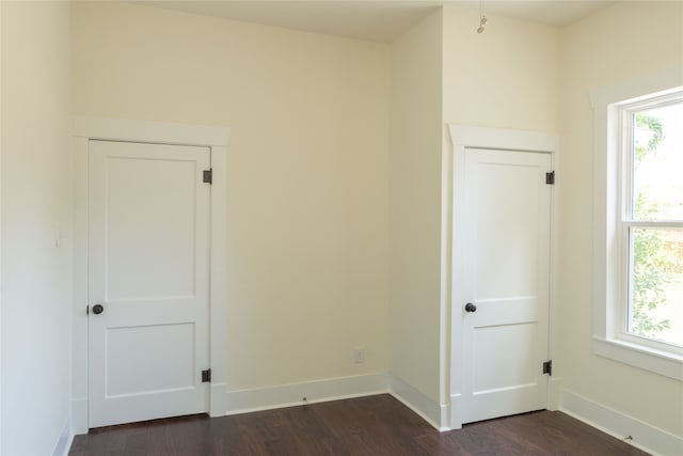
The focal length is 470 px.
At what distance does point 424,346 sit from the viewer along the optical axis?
3.39 m

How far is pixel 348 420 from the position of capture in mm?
3344

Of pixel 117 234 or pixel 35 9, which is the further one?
pixel 117 234

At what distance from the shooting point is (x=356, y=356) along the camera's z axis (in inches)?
150

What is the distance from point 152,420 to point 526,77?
3.60m

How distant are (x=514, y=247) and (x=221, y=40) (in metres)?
2.59

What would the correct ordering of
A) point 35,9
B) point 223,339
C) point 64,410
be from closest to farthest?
point 35,9 → point 64,410 → point 223,339

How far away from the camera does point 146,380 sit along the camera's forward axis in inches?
128

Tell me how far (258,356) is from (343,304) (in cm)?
76

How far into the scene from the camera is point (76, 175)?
307 centimetres

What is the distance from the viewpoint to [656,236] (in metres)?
3.00

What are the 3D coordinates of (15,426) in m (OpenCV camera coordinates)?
(-1.32, 0.80, 1.91)

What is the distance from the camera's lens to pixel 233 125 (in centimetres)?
344

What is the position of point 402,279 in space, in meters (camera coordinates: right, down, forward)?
(0.48, 0.40, 3.68)

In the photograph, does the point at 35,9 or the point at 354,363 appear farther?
the point at 354,363

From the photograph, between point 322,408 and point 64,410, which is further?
point 322,408

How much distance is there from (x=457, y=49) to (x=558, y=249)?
5.42ft

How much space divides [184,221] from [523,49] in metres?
2.73

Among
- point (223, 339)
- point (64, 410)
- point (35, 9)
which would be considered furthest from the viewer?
point (223, 339)

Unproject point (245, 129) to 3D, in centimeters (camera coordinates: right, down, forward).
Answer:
(-70, -72, 347)

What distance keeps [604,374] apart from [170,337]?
118 inches

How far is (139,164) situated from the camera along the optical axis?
3.22 meters

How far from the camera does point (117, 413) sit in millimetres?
3188
